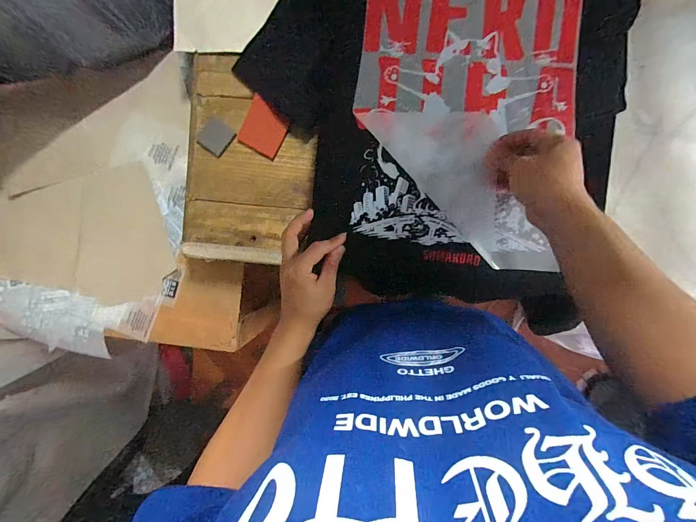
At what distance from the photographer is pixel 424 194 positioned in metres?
0.425

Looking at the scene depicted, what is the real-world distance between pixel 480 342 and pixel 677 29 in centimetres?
64.7

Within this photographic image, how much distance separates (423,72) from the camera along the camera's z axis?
1.413ft

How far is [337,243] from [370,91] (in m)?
0.209

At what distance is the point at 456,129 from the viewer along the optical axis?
0.410 meters

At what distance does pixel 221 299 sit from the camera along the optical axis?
2.267 feet

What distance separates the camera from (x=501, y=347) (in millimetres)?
292

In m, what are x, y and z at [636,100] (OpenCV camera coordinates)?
(0.479, -0.267, 0.536)

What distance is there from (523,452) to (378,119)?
394 millimetres

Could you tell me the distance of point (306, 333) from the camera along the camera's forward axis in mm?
402

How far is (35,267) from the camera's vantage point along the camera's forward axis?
2.310ft

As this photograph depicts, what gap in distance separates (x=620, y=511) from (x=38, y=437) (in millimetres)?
1301

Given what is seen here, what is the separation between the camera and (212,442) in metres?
0.348

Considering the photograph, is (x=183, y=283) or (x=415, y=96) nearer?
(x=415, y=96)

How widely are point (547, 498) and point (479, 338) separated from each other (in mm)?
175

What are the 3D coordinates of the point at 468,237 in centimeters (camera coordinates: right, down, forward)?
(15.8, -3.1, 42.2)

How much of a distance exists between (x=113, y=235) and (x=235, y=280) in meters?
0.309

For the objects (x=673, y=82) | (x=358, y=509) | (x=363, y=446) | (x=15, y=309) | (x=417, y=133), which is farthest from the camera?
(x=15, y=309)

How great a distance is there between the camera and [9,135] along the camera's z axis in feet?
2.390

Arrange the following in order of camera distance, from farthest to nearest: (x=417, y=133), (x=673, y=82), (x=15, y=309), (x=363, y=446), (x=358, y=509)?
1. (x=15, y=309)
2. (x=673, y=82)
3. (x=417, y=133)
4. (x=363, y=446)
5. (x=358, y=509)

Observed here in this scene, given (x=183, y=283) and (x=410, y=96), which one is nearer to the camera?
(x=410, y=96)

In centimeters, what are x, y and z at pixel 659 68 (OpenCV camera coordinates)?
(51.1, -31.7, 53.1)

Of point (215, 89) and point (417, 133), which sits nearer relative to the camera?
point (417, 133)
